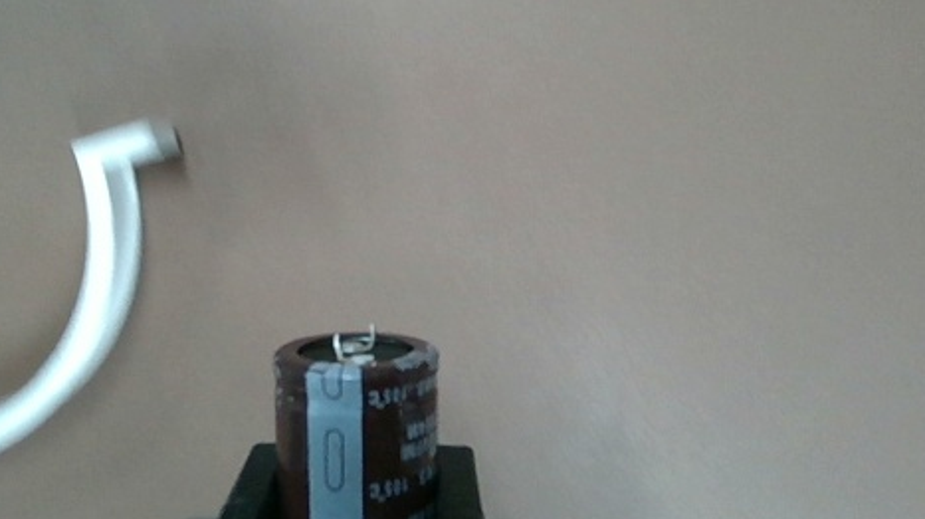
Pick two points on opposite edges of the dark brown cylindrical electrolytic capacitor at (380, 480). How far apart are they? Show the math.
Physical span ≈ 2.8 cm
Endpoints: (280, 480), (438, 480)
Apparent span = 438 − 280 = 158 px
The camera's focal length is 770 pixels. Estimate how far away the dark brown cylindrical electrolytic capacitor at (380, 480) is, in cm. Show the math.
Distance from the camera = focal length × physical span ÷ apparent span = 770 × 2.8 ÷ 158 = 13.6 cm
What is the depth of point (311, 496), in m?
0.132
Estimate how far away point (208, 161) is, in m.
0.266
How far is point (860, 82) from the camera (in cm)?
26.5
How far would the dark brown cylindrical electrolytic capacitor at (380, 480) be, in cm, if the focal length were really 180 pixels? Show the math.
Distance from the camera = focal length × physical span ÷ apparent span = 180 × 2.8 ÷ 158 = 3.2 cm
